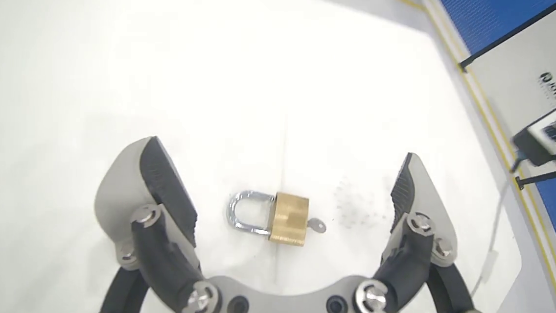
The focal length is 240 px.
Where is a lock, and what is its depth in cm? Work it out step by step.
Location: (287, 227)
Opposite edges: (271, 240), (282, 192)
Size in the image = √((282 − 271)² + (240 − 192)²) = 49 px
Real size ≈ 4.3 cm
Depth = focal length × real size / size in the image = 240 × 4.3 / 49 = 21.1 cm
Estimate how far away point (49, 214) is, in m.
0.146
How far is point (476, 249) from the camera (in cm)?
39.0
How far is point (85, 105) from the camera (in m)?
0.177
